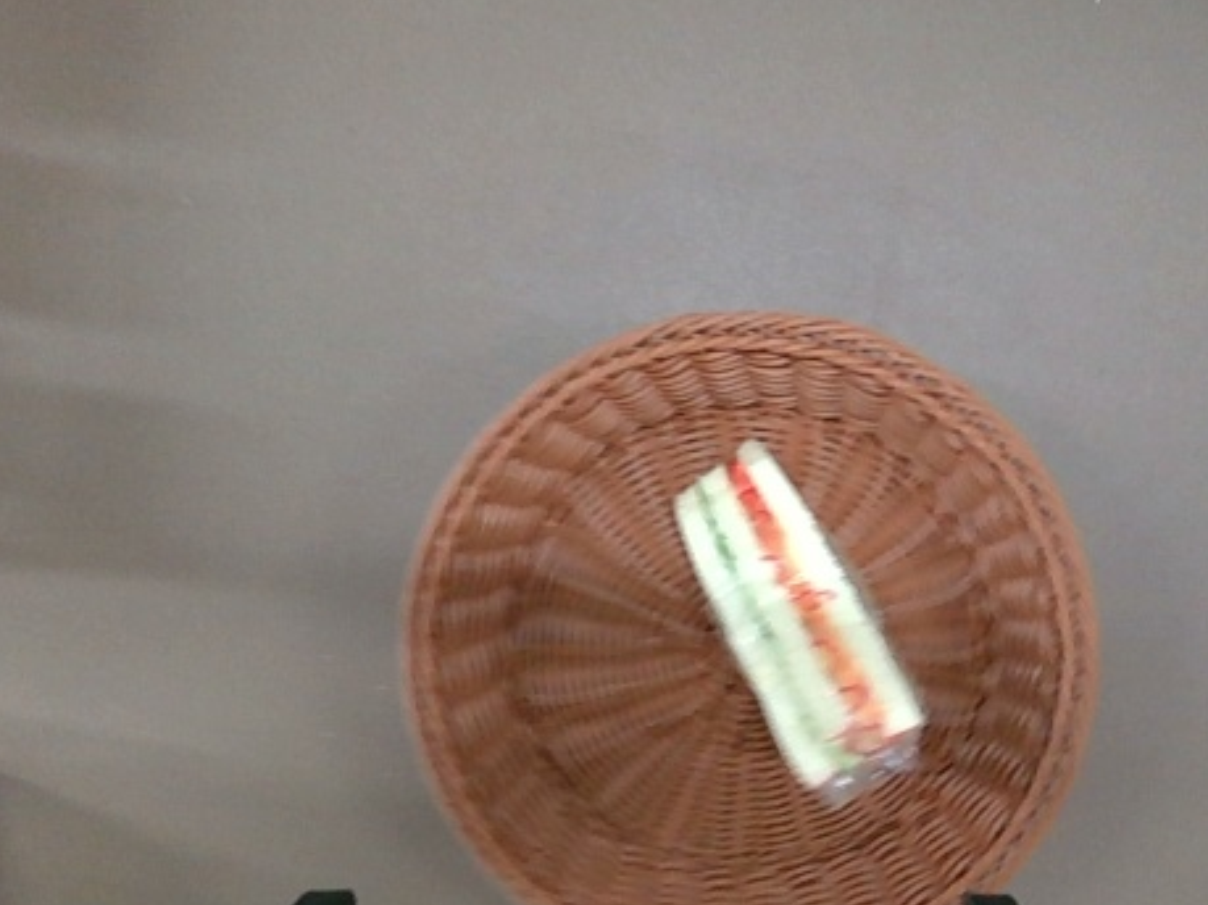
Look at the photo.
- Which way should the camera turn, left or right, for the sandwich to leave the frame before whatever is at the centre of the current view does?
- Left.
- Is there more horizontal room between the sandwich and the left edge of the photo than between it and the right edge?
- Yes.
